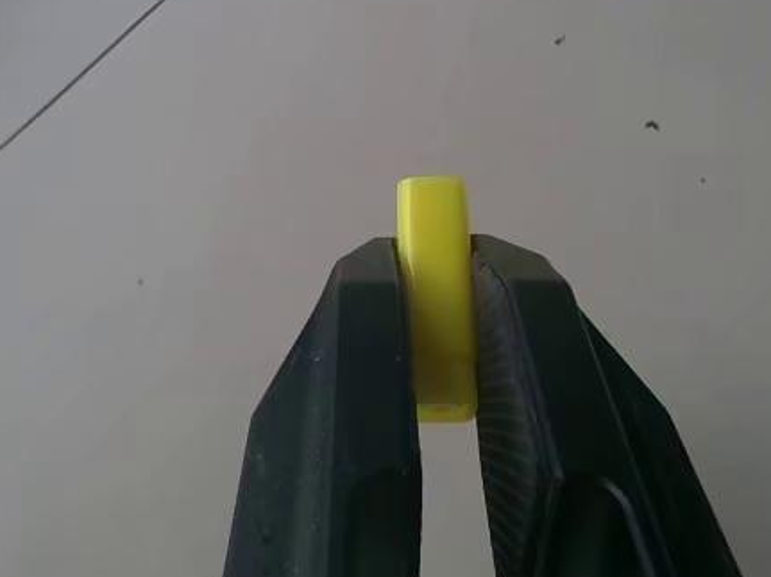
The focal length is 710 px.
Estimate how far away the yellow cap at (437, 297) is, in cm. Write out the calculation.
Real span ~ 3.2 cm
Opposite edges: (428, 178), (448, 421)
Apparent span = sqrt((448 - 428)**2 + (421 - 178)**2) = 244 px
Depth = focal length * real span / apparent span = 710 * 3.2 / 244 = 9.3 cm
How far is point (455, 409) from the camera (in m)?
0.09
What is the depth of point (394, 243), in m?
0.09
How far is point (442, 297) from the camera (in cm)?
8.9
